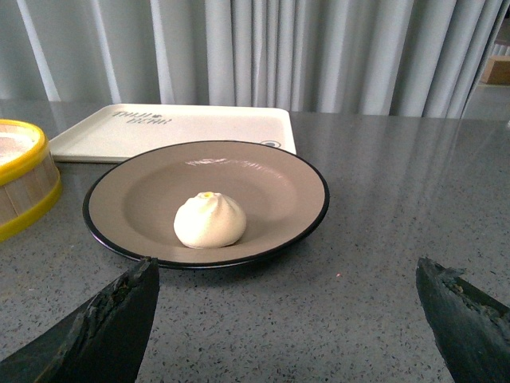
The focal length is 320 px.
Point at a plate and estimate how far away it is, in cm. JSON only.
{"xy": [131, 205], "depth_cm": 31.4}
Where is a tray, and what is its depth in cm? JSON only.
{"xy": [119, 132], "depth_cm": 59.0}
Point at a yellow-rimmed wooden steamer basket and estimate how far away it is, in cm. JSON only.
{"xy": [30, 185], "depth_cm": 32.6}
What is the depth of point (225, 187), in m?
0.364
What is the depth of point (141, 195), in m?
0.332
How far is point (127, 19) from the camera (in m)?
0.670
